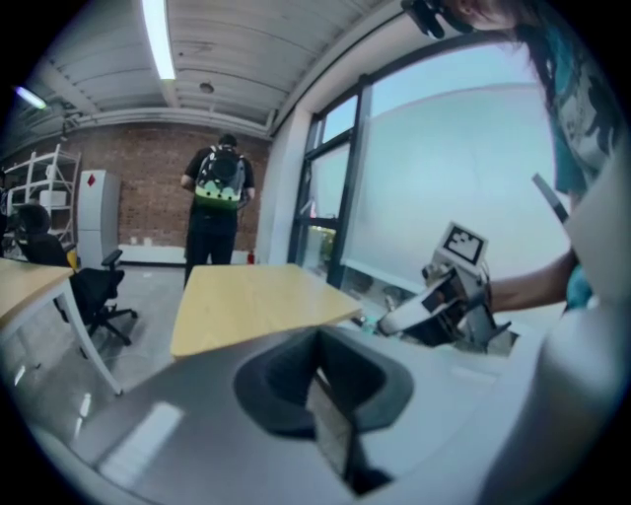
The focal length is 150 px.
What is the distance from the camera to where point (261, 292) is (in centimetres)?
56.0

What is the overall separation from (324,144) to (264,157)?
5.606ft

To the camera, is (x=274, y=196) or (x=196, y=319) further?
(x=274, y=196)

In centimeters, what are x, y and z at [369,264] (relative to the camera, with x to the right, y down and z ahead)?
(39.2, 9.8, 106.5)

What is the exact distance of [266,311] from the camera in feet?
1.478

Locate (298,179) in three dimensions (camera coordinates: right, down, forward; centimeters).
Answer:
(-24.0, -96.1, 184.0)

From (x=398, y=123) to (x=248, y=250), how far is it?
2930 mm

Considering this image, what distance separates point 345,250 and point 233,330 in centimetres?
99.4

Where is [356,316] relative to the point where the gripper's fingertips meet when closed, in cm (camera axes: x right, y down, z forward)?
(14.7, 19.7, 43.1)

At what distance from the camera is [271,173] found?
2.160 metres

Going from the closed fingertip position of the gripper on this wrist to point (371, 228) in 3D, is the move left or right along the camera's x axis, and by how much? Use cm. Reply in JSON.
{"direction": "right", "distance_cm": 39.6}

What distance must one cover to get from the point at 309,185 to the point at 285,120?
131.7 cm

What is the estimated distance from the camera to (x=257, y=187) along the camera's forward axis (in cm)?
261.9

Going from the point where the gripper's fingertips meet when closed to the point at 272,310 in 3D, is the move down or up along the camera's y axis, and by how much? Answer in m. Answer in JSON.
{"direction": "down", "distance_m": 0.140}

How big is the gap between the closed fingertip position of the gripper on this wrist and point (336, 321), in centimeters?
41.0

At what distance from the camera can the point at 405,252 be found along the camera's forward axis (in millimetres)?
844

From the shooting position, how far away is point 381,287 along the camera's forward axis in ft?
3.342

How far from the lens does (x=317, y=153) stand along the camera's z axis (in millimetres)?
1561

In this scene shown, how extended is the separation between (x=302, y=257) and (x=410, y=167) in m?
1.618

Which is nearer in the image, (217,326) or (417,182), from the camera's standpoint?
(217,326)

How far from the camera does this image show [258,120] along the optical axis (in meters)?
2.108

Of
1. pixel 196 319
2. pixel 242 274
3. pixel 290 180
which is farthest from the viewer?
pixel 290 180

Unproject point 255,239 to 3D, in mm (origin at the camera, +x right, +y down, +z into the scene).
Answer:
(-1205, -250, 2830)

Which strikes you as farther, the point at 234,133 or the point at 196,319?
the point at 234,133

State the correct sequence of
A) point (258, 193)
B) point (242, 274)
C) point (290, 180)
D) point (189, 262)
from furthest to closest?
point (258, 193) > point (290, 180) > point (189, 262) > point (242, 274)

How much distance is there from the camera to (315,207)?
172.6 cm

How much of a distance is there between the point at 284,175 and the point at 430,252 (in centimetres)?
175.7
